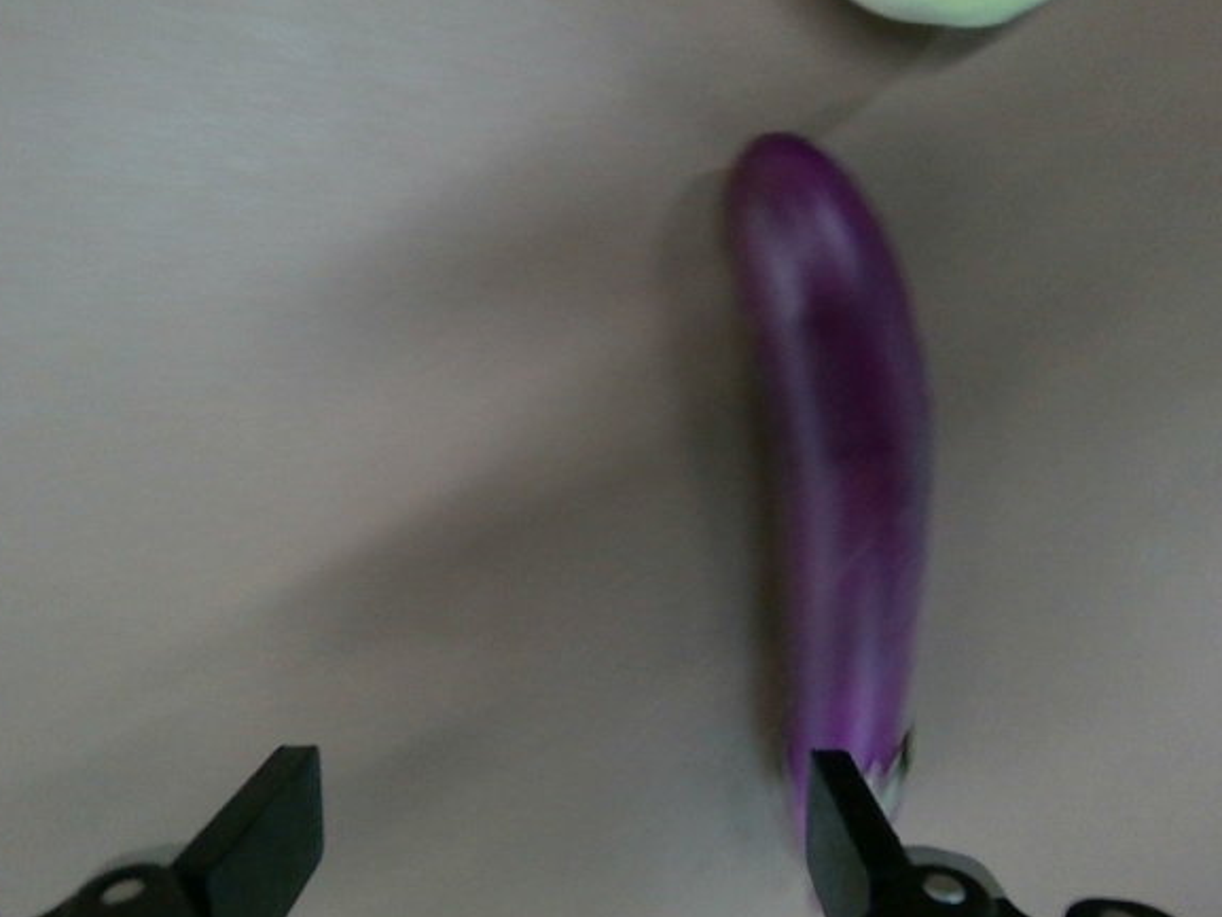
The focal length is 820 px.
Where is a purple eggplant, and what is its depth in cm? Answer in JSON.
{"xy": [827, 299], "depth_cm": 19.5}
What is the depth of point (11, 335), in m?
0.197
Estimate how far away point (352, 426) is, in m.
0.217
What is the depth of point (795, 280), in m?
0.194
